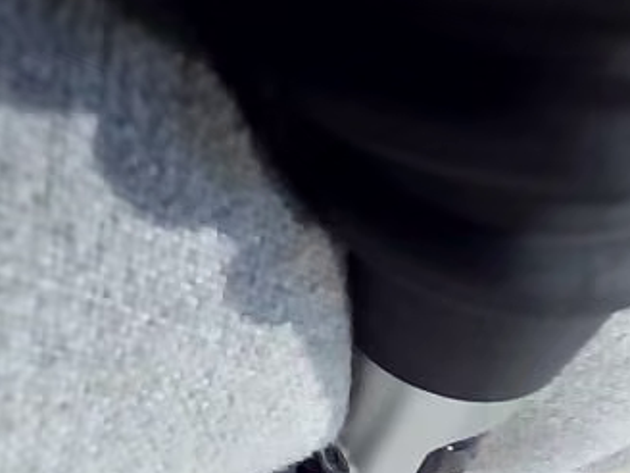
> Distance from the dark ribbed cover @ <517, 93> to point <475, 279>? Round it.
2 cm.
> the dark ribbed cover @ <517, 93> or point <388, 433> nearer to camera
The dark ribbed cover @ <517, 93>.
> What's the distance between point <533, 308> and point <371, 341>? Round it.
2 cm.
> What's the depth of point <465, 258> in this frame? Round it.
7 cm.
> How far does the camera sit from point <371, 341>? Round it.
8 cm.
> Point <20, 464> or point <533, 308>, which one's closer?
Point <20, 464>.
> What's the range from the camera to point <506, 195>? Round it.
7 cm.
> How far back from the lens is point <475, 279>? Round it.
7 cm.
